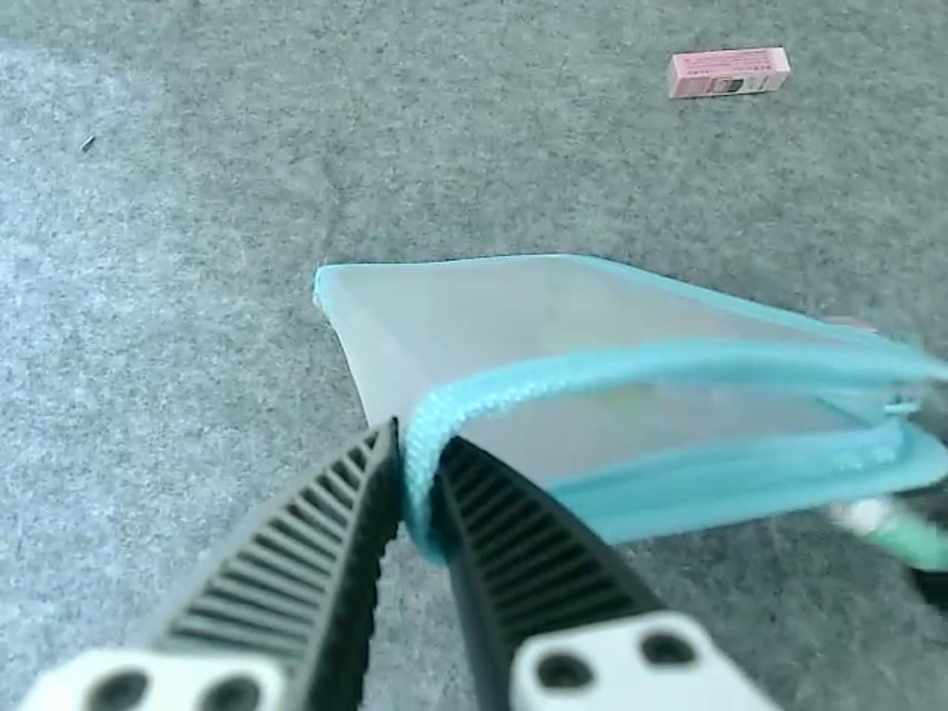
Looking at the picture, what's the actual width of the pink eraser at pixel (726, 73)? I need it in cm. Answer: approx. 2 centimetres
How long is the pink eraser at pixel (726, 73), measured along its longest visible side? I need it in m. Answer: approx. 0.06 metres
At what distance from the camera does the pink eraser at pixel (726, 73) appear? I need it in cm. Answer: approx. 33 centimetres
